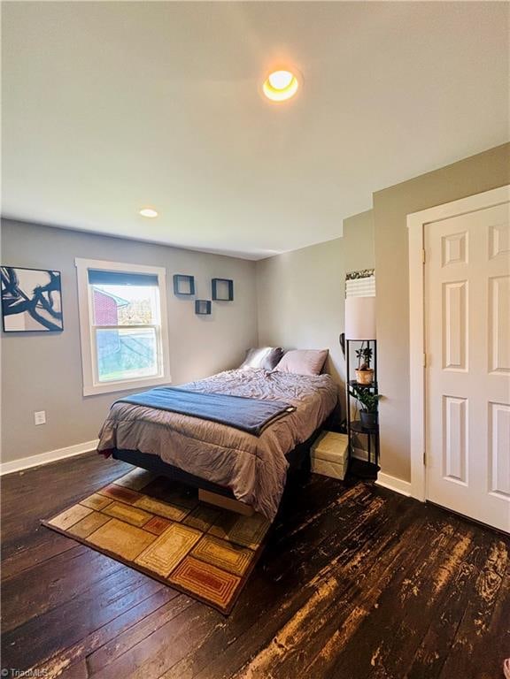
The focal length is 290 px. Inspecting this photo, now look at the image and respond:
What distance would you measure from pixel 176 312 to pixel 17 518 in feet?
8.43

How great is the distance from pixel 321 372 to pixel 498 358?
6.42ft

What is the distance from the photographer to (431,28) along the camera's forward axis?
1.03 meters

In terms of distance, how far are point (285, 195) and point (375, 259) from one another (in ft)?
2.95

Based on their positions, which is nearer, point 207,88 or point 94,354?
point 207,88

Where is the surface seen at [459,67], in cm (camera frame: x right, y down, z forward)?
(85, -113, 118)

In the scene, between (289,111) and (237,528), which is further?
(237,528)

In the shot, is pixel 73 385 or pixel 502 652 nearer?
pixel 502 652

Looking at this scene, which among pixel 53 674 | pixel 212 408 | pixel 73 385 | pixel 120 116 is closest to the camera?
pixel 53 674

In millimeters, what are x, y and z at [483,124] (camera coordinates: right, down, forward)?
(1218, -1147, 1519)

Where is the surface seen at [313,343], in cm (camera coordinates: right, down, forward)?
(80, 5, 386)

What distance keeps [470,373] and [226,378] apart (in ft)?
8.20

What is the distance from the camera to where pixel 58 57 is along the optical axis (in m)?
1.10

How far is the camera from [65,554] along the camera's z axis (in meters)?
1.70

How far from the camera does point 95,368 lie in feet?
10.6

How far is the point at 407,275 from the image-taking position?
2.10m

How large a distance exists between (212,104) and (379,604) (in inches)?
98.4

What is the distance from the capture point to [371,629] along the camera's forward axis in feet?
4.09

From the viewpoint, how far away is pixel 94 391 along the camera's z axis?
3217 millimetres

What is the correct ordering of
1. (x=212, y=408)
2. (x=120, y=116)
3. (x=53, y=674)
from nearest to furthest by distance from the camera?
1. (x=53, y=674)
2. (x=120, y=116)
3. (x=212, y=408)

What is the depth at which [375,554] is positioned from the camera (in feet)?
5.36

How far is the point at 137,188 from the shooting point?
2.18 metres

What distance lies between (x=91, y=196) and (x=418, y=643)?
332cm
